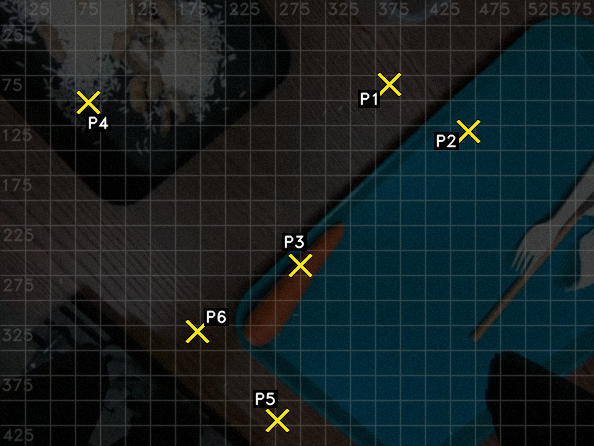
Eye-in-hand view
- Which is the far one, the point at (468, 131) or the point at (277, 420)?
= point at (277, 420)
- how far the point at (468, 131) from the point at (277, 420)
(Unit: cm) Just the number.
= 34.2
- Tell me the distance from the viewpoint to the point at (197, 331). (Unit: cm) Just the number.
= 38.7
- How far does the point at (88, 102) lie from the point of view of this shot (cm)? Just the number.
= 32.5
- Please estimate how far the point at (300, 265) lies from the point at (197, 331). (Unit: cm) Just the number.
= 12.3
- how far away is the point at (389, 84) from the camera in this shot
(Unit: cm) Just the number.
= 34.0
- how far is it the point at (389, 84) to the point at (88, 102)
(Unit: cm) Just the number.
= 24.8
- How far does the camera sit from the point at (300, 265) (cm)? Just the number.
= 35.7
